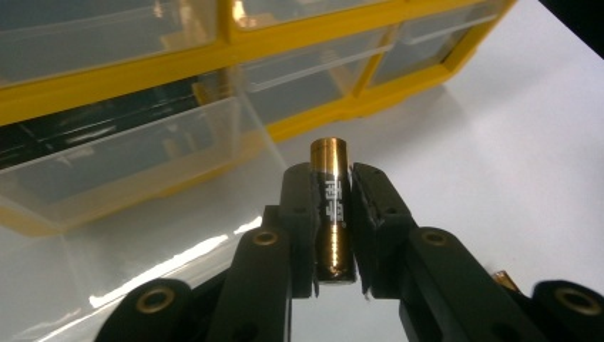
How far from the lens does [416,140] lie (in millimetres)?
301

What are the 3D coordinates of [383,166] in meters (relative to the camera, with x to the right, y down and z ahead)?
(0.076, -0.004, 0.279)

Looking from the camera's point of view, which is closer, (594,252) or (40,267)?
(40,267)

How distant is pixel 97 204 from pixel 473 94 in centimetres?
37.4

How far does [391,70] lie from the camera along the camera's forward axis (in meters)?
0.275

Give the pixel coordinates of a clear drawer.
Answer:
(120, 167)

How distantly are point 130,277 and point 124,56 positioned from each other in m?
0.141

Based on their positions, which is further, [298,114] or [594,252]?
[594,252]

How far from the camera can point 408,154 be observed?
291 millimetres

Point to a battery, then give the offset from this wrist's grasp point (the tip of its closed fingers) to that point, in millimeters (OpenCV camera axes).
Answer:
(331,207), offset (-1, 5, -19)

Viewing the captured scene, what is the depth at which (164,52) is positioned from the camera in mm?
136

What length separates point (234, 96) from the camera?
0.163 metres

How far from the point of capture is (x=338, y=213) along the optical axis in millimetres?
92

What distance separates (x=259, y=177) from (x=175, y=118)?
10.8 centimetres

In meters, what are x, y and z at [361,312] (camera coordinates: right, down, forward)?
(0.043, 0.102, 0.220)

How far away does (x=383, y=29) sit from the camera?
7.74 inches

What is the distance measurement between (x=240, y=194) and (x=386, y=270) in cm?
17.6

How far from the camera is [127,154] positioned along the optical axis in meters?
0.155

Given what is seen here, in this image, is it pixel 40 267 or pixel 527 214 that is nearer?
pixel 40 267
